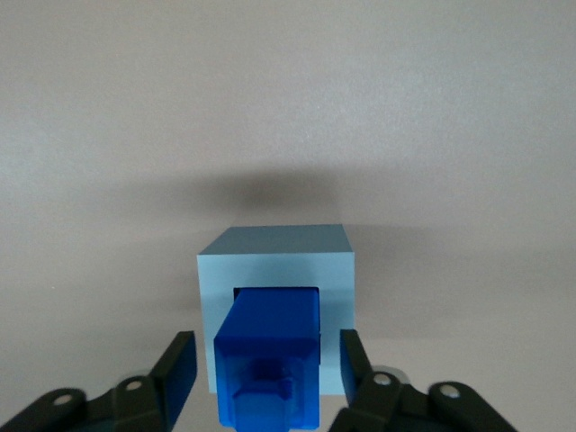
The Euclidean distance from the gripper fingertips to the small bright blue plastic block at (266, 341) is 11mm.
